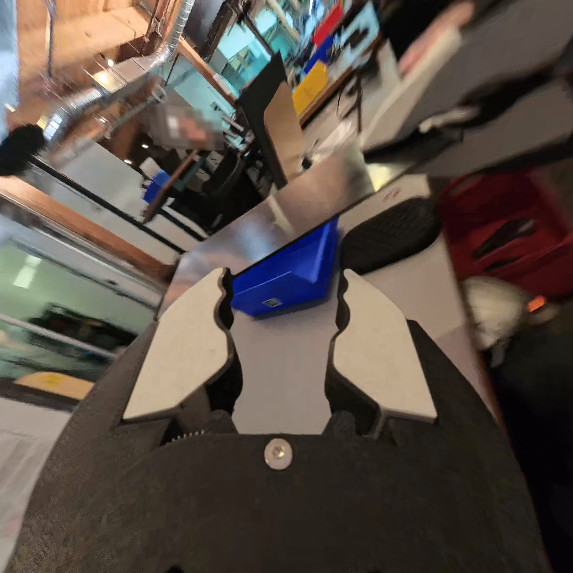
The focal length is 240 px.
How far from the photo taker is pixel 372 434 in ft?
0.216

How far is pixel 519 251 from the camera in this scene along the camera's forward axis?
762mm

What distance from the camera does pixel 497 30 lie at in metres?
0.095

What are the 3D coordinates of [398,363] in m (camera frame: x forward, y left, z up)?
(0.074, -0.035, -0.024)

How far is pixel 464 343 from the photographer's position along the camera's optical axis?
26.7 cm

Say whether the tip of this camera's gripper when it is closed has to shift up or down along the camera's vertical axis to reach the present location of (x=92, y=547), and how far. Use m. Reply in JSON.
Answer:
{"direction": "down", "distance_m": 0.050}

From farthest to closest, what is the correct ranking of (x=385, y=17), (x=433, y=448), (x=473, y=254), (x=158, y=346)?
(x=385, y=17)
(x=473, y=254)
(x=158, y=346)
(x=433, y=448)

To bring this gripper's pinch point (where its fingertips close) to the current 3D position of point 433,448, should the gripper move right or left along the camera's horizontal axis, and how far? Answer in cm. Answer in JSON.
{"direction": "right", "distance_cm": 3.4}

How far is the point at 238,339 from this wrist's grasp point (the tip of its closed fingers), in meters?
0.537

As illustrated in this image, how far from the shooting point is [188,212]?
9.542ft

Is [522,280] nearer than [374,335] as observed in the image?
No

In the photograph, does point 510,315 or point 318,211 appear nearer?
point 318,211

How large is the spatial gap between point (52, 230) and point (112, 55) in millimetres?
3576

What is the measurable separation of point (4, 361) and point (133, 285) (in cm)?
231.2

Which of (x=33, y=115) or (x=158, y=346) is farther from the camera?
(x=33, y=115)

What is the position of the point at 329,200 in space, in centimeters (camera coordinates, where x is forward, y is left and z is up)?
(13.0, -2.3, 4.7)

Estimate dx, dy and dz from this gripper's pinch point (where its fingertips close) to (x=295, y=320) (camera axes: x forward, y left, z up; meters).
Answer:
(0.366, -0.020, -0.080)

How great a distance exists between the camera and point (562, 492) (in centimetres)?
23.8

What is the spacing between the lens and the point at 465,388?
67mm

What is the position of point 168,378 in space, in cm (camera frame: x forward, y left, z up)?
(6.8, 3.4, -2.6)

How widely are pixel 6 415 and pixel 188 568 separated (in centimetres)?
65.4

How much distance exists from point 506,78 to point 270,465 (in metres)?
0.170

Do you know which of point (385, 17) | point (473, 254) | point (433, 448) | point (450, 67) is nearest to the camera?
point (433, 448)

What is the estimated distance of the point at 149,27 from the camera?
13.547 ft

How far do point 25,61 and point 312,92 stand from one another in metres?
3.711

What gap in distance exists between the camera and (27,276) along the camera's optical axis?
364.0 cm
